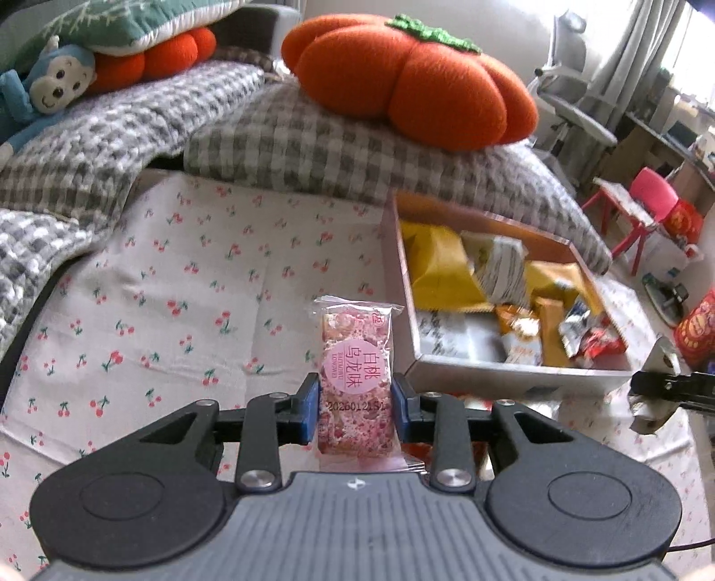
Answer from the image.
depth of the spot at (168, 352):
20.8 centimeters
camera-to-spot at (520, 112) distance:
33.2 centimeters
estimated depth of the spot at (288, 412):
10.3 centimeters
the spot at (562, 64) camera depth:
117.8 centimeters
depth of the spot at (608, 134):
121.2 centimeters
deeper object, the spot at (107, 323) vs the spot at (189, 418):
the spot at (107, 323)
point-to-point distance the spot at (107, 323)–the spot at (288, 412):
19.8 centimeters
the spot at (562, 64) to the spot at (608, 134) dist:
45.6 centimeters
